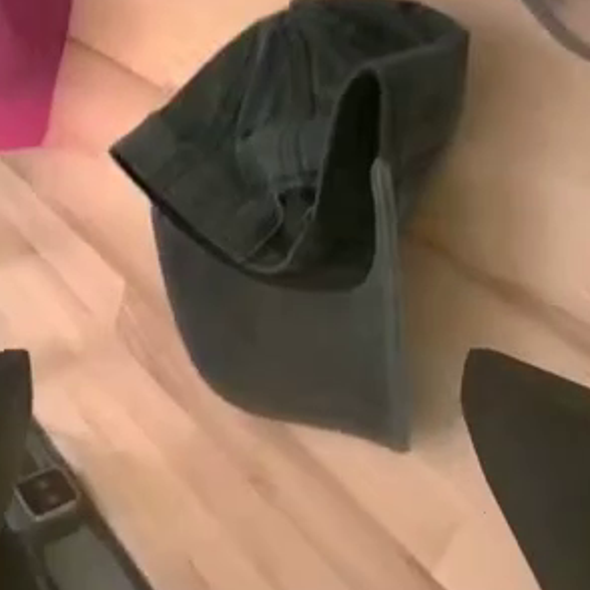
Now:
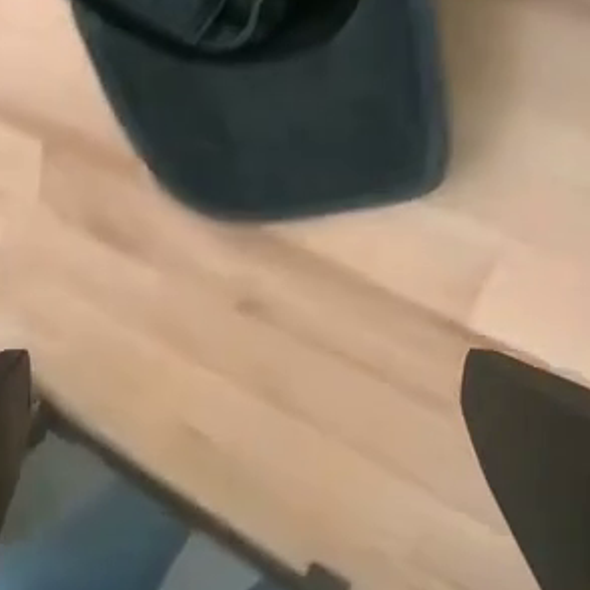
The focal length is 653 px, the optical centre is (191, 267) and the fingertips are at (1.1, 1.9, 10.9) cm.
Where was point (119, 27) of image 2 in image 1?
[184, 232]
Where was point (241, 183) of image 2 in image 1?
[256, 379]
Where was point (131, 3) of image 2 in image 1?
[194, 222]
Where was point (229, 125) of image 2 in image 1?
[258, 330]
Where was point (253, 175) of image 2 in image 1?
[268, 375]
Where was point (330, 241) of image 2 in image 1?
[330, 455]
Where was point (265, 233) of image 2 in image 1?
[282, 426]
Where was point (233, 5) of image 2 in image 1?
[283, 234]
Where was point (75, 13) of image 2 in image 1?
[152, 212]
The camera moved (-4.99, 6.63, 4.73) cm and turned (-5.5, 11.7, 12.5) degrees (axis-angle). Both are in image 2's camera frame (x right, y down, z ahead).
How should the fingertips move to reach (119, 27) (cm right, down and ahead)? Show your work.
Match in image 1: (184, 232)
Lens distortion: small
With the camera's turn undone = (184, 232) rotated by (5.5, -11.7, -12.5) degrees = (34, 185)
Disparity in y = 185 - 27 = 158 px
Pixels from centre = 185 - 267 = -82 px
Depth = (focal length * move down - pixels from centre * move ahead) / disparity = (653 * 6.63 - (-82) * 4.73) / 158 = (4329.39 - (-387.86)) / 158 = 4717.25 / 158 = 29.9 cm
Right of the camera = (x - centre x) * depth / focal length = (119 - 191) * 29.9 / 653 = -3.3 cm
Down from the camera = (y - centre y) * depth / focal length = (27 - 267) * 29.9 / 653 = -11.0 cm
From the fingertips = (right, down, depth) - fingertips = (-3.3, -11.0, 29.9) - (1.1, 1.9, 10.9) = (-4.4, -12.9, 19.0) cm
Would the fingertips close on that exact spot? no
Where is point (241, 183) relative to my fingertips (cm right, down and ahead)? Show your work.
Match in image 1: (256, 379)
Lens distortion: small
With the camera's turn undone = (256, 379) rotated by (5.5, -11.7, -12.5) degrees = (139, 313)
Disparity in y = 313 - 183 = 130 px
Pixels from centre = 313 - 267 = 46 px
Depth = (focal length * move down - pixels from centre * move ahead) / disparity = (653 * 6.63 - 46 * 4.73) / 130 = (4329.39 - 217.58) / 130 = 4111.81 / 130 = 31.6 cm
Right of the camera = (x - centre x) * depth / focal length = (241 - 191) * 31.6 / 653 = 2.4 cm
Down from the camera = (y - centre y) * depth / focal length = (183 - 267) * 31.6 / 653 = -4.1 cm
From the fingertips = (right, down, depth) - fingertips = (2.4, -4.1, 31.6) - (1.1, 1.9, 10.9) = (1.3, -6.0, 20.7) cm
Would the fingertips close on that exact spot? no
